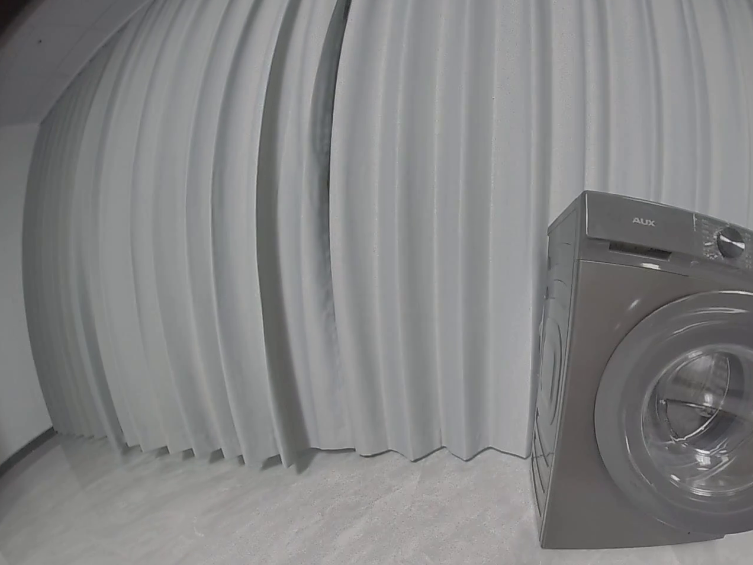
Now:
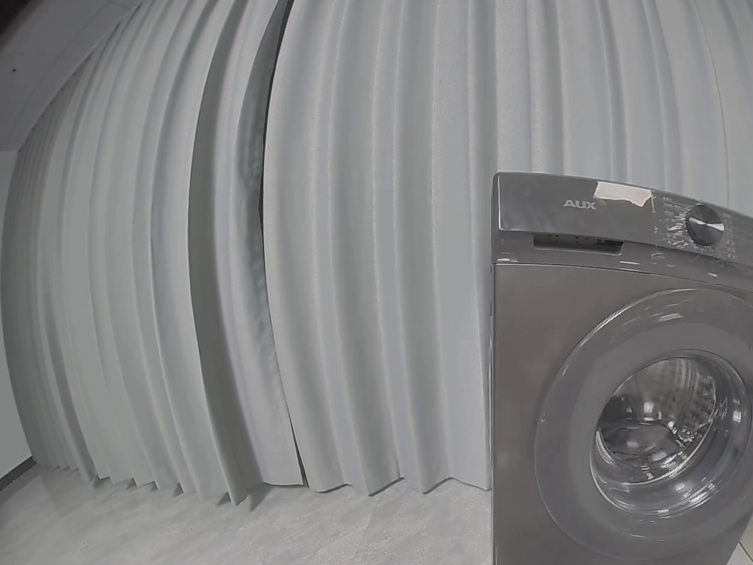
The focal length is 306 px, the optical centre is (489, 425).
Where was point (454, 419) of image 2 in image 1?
[500, 387]
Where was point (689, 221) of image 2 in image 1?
[719, 238]
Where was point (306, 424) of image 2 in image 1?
[362, 388]
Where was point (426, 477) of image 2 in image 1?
[470, 445]
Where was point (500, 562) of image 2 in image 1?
[555, 501]
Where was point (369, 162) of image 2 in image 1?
[434, 152]
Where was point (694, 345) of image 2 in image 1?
[716, 332]
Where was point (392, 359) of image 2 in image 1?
[448, 331]
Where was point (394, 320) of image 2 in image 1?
[453, 297]
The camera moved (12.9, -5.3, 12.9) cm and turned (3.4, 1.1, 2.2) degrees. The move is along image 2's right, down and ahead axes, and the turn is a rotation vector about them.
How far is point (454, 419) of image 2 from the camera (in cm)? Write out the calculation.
In image 1: (500, 387)
Lens distortion: small
With the camera's turn undone = (500, 387) rotated by (-3.4, -1.1, -2.2) degrees = (493, 405)
Disparity in x = 493 - 454 = 39 px
Pixels from centre = 493 - 489 = 4 px
Depth = (focal length * move right - pixels from centre * move ahead) / disparity = (306 * 12.9 - 4 * 12.9) / 39 = (3947.4 - 51.6) / 39 = 3895.8 / 39 = 99.9 cm
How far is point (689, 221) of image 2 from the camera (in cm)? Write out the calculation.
In image 1: (719, 238)
Lens distortion: too large to triangulate
Depth ~ 32.0 cm
